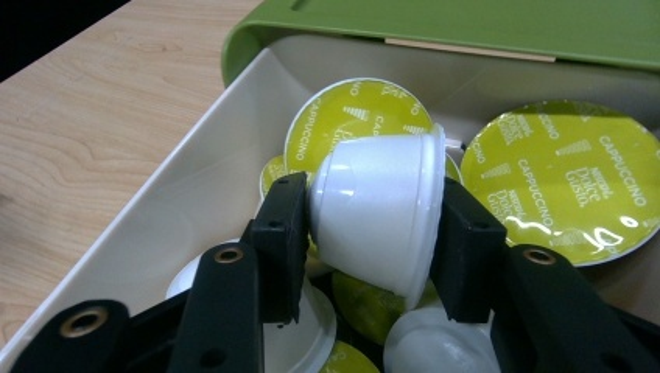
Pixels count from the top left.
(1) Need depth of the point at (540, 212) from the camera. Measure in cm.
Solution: Approximately 9.8 cm
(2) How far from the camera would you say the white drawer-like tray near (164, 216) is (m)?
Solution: Approximately 0.097 m
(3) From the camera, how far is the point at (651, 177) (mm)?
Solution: Approximately 90 mm
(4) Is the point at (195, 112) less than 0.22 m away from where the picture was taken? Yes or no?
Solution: No
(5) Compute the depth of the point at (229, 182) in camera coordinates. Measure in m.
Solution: Approximately 0.119 m
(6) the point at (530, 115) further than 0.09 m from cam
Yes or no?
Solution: Yes
